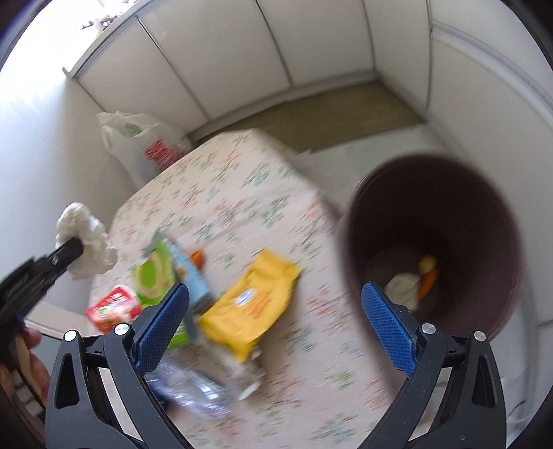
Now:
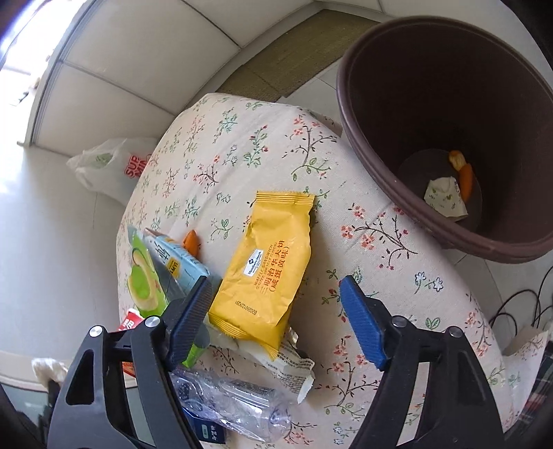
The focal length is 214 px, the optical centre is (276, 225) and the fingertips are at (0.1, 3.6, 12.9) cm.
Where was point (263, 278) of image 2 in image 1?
[249, 310]
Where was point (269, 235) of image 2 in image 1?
[261, 283]
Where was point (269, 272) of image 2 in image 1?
[254, 308]
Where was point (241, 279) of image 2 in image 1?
[232, 305]
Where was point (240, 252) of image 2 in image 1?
[237, 287]
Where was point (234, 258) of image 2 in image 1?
[231, 289]
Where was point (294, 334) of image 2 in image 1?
[257, 352]
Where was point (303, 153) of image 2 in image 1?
[305, 235]
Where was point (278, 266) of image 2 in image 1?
[261, 307]
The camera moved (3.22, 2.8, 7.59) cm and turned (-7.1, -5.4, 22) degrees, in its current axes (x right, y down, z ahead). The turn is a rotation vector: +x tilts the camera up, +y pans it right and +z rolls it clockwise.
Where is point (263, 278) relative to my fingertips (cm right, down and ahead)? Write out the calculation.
Same point in image 1: (249, 310)
Lens distortion: small
With the camera's turn undone = (249, 310) rotated by (7.1, 5.4, -22) degrees = (297, 281)
Disparity in x = 297 - 263 = 34 px
Pixels from centre = 297 - 276 = 21 px
Depth = (focal length * move right - pixels from centre * move ahead) / disparity = (214 * 3.22 - 21 * 7.59) / 34 = (689.08 - 159.39) / 34 = 529.69 / 34 = 15.6 cm
Right of the camera = (x - centre x) * depth / focal length = (263 - 276) * 15.6 / 214 = -0.9 cm
Down from the camera = (y - centre y) * depth / focal length = (278 - 225) * 15.6 / 214 = 3.9 cm
Offset = (right, down, depth) - fingertips = (-0.9, 3.9, 15.6) - (0.1, 3.6, 12.9) = (-1.0, 0.3, 2.7) cm
Between the fingers? no
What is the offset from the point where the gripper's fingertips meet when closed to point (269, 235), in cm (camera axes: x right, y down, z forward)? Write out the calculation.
Same point in image 1: (261, 283)
Lens distortion: small
With the camera's turn undone = (261, 283) rotated by (7.1, 5.4, -22) degrees = (298, 254)
Disparity in x = 298 - 269 = 29 px
Pixels from centre = 298 - 276 = 22 px
Depth = (focal length * move right - pixels from centre * move ahead) / disparity = (214 * 3.22 - 22 * 7.59) / 29 = (689.08 - 166.98) / 29 = 522.1 / 29 = 18.0 cm
Right of the camera = (x - centre x) * depth / focal length = (269 - 276) * 18.0 / 214 = -0.6 cm
Down from the camera = (y - centre y) * depth / focal length = (235 - 225) * 18.0 / 214 = 0.8 cm
Offset = (right, down, depth) - fingertips = (-0.6, 0.8, 18.0) - (0.1, 3.6, 12.9) = (-0.7, -2.8, 5.1) cm
Between the fingers? no
